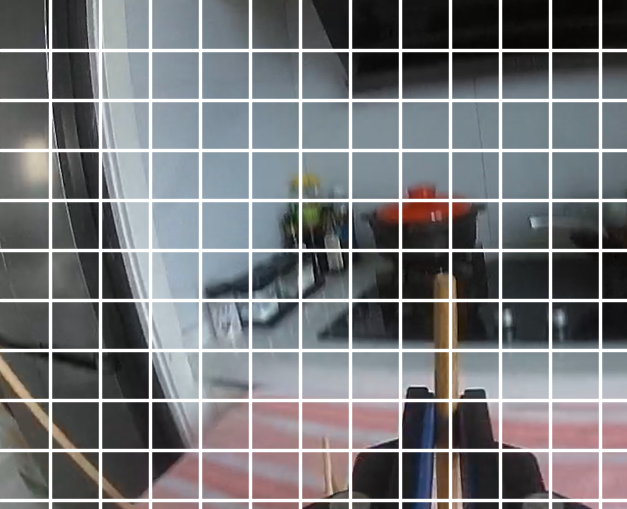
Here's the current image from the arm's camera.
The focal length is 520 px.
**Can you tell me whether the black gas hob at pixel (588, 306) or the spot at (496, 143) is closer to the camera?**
the black gas hob at pixel (588, 306)

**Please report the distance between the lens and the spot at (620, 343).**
about 26.6 inches

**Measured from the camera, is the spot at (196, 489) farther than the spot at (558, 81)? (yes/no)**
no

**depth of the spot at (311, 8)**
about 50.3 inches

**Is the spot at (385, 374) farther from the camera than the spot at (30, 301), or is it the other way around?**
the spot at (30, 301)

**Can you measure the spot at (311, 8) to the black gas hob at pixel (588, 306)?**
about 39.8 inches

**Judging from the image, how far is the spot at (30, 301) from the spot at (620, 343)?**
about 50.6 inches

